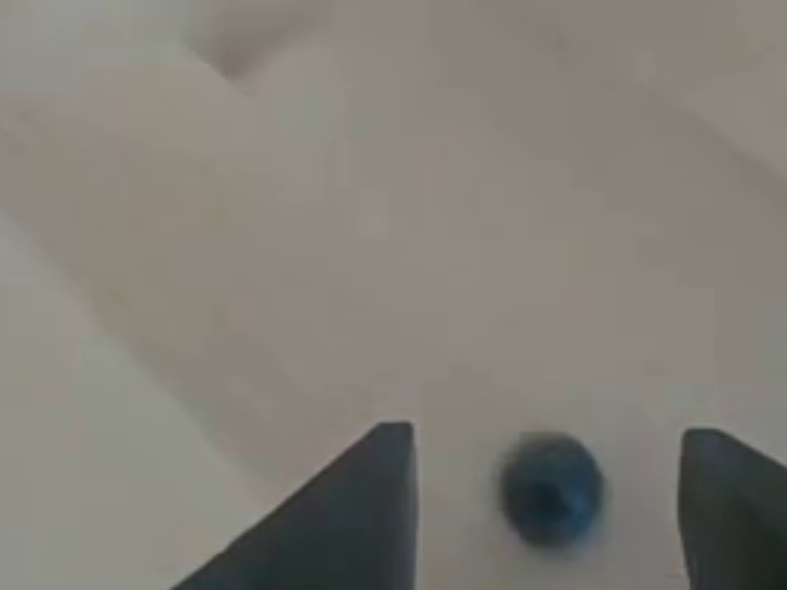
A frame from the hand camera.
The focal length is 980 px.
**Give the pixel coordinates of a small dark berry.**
554,491

